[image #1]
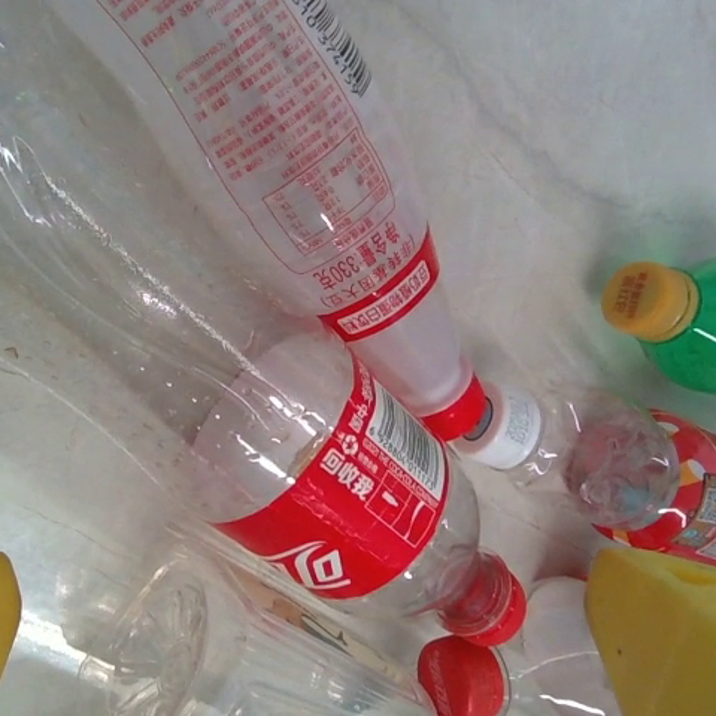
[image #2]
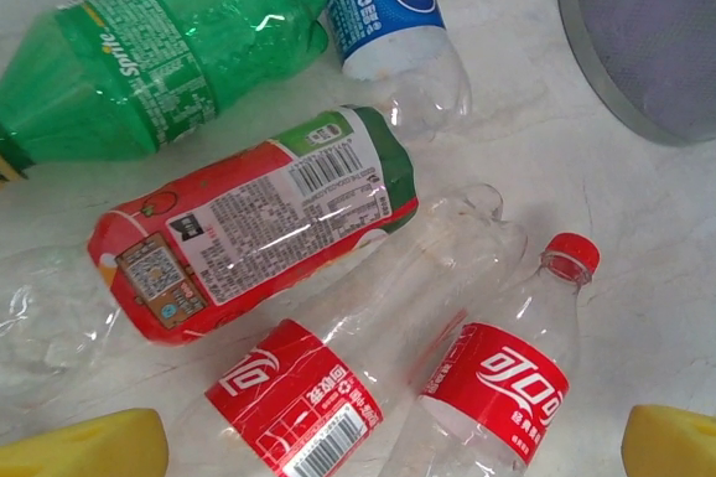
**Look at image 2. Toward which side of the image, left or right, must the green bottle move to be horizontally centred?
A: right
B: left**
A

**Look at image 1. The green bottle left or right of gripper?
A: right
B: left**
A

